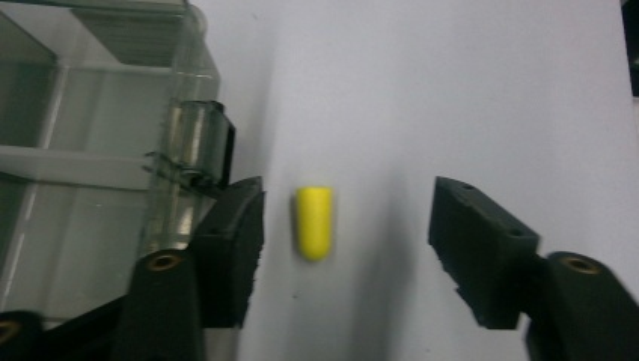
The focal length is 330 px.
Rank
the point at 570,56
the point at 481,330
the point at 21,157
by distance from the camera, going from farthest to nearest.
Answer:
1. the point at 570,56
2. the point at 481,330
3. the point at 21,157

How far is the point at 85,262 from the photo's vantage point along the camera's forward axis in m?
0.11

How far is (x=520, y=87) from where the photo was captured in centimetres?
13.5

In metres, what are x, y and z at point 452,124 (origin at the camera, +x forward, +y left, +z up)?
(0.131, -0.053, 0.023)

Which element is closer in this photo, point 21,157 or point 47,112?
point 21,157

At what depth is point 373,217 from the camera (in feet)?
0.40

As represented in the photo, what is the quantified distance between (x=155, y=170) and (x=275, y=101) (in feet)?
0.20

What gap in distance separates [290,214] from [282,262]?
0.02 m

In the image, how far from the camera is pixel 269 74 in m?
0.13

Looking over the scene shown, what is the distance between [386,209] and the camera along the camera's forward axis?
123 mm

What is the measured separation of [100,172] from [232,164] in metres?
0.04

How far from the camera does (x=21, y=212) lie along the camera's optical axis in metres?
0.12

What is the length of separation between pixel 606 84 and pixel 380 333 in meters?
0.14

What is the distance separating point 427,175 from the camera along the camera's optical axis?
0.13 metres

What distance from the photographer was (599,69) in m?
0.14

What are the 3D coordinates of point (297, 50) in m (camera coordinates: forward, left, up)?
(0.136, 0.009, 0.054)

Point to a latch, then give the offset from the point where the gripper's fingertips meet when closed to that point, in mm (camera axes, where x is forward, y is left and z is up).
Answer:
(202, 142), offset (-22, 42, 18)
